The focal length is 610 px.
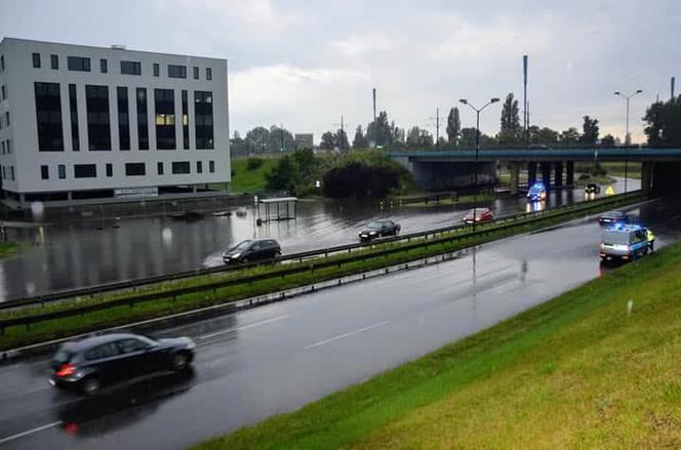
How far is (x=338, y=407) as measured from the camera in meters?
13.6

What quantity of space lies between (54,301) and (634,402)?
2272 centimetres

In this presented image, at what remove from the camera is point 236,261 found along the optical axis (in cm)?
3334

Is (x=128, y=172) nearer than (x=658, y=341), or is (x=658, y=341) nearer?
(x=658, y=341)

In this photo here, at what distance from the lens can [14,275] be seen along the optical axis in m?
32.2

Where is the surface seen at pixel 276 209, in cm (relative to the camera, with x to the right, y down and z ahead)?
(-751, -180, 7175)

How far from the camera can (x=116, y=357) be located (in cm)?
1588

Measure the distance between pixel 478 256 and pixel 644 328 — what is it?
70.5ft

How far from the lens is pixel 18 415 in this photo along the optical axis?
47.0 ft

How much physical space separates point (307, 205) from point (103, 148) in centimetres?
2557

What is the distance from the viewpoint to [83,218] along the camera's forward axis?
202 feet

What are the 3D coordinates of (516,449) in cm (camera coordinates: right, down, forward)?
(253, 324, 882)

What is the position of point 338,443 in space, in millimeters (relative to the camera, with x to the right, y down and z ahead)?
(-27, 3875, 10859)

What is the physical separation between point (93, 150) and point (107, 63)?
33.2 feet

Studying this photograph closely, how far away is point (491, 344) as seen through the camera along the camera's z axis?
59.1ft

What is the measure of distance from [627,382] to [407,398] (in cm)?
447

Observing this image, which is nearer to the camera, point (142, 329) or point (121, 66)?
point (142, 329)

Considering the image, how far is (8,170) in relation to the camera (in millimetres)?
71375

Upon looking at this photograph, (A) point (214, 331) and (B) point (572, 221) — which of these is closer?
(A) point (214, 331)

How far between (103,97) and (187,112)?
10748 millimetres

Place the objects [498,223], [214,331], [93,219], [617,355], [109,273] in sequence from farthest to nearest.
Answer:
[93,219]
[498,223]
[109,273]
[214,331]
[617,355]

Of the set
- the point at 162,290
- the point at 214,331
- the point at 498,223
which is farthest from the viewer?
the point at 498,223

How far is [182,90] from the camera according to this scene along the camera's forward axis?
3014 inches
